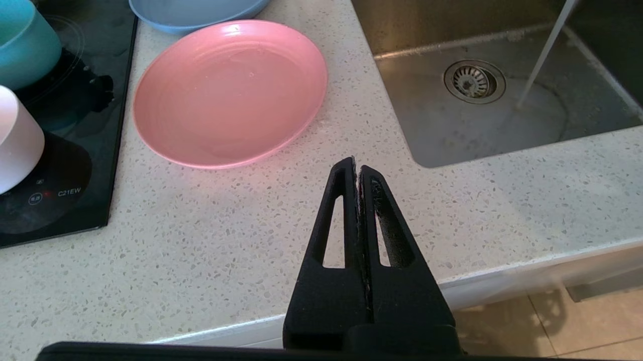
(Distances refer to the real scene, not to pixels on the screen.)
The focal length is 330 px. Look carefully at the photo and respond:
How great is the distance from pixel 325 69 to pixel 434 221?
0.18 meters

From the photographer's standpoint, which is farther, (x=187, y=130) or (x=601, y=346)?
(x=601, y=346)

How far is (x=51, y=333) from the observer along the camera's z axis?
0.26 m

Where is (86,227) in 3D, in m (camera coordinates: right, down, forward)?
(-0.213, 0.039, 0.292)

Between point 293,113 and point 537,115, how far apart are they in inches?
18.85

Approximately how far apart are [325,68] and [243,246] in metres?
0.20

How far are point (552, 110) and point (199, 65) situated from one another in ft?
1.93

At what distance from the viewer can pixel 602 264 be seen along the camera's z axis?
28.5 centimetres

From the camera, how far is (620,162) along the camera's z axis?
284 millimetres

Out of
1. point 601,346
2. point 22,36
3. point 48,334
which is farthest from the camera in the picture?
point 601,346

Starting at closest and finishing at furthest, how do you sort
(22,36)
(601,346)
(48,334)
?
(48,334) → (22,36) → (601,346)

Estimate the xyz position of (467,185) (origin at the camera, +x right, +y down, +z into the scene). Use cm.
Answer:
(12.8, 0.0, 28.4)

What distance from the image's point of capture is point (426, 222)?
0.27 metres

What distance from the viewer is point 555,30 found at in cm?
66.5

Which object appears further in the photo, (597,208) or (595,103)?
(595,103)

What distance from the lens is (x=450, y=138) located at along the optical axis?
57.5 cm

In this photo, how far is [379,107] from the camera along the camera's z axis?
0.33m

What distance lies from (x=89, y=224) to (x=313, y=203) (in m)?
0.20

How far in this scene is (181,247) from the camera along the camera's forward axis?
280 millimetres

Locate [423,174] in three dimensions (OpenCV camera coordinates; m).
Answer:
(0.091, -0.010, 0.292)

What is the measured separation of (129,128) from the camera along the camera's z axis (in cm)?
34.9

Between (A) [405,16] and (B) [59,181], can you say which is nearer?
(B) [59,181]

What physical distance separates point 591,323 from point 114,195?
3.858 ft
